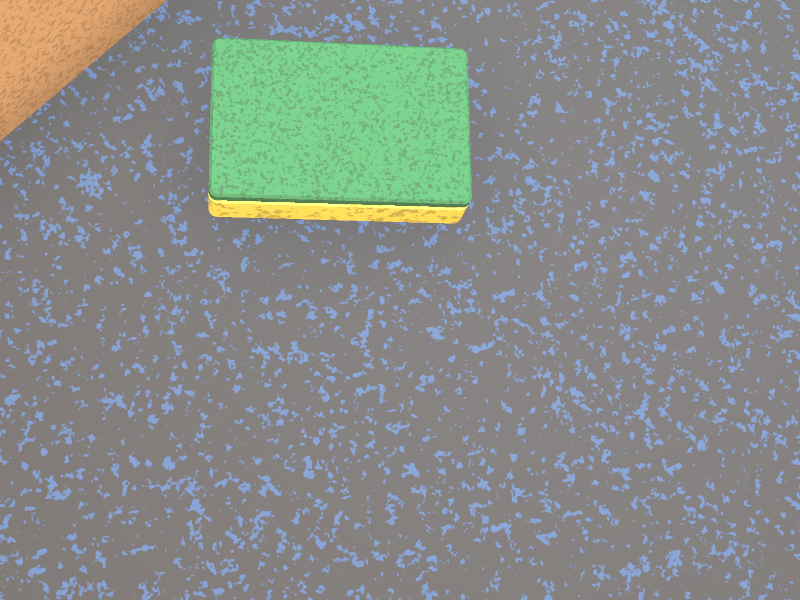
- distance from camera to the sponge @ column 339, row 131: 52.5 centimeters
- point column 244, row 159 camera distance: 51.7 centimeters
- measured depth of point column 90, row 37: 52.7 centimeters
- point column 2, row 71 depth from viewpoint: 49.0 centimeters
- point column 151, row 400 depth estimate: 51.5 centimeters
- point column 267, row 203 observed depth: 52.2 centimeters
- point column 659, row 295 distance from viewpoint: 55.2 centimeters
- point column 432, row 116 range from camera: 53.1 centimeters
